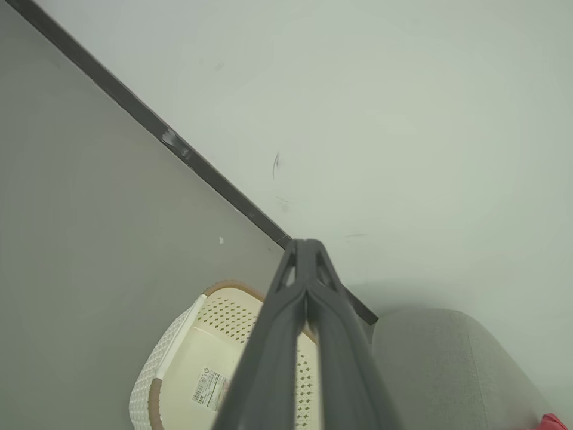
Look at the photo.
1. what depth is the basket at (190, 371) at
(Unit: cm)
49.9 centimetres
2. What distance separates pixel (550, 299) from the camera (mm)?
637 millimetres
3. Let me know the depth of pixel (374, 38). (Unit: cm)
44.1 centimetres
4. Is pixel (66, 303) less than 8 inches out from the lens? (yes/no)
No
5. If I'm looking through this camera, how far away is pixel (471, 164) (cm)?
51.1 centimetres
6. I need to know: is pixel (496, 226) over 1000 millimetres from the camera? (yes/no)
No
